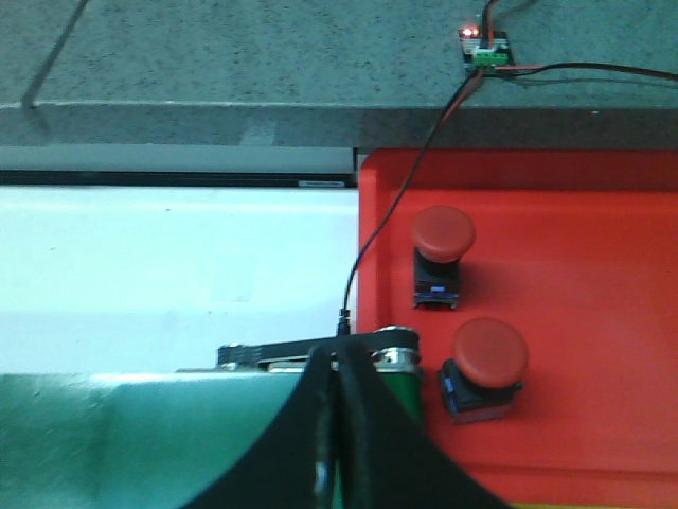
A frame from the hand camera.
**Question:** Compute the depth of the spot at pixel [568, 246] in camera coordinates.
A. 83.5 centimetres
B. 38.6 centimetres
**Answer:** B. 38.6 centimetres

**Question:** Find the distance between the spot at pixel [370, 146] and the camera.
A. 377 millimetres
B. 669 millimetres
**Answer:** A. 377 millimetres

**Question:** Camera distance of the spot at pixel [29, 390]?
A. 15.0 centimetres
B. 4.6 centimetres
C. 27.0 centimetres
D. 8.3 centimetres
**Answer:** C. 27.0 centimetres

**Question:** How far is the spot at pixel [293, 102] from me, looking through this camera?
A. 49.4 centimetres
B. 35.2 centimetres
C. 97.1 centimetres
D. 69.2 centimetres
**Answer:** B. 35.2 centimetres

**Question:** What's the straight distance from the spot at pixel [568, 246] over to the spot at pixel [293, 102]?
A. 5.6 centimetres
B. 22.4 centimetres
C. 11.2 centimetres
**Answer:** B. 22.4 centimetres

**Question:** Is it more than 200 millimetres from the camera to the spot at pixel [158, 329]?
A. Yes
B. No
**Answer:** A. Yes

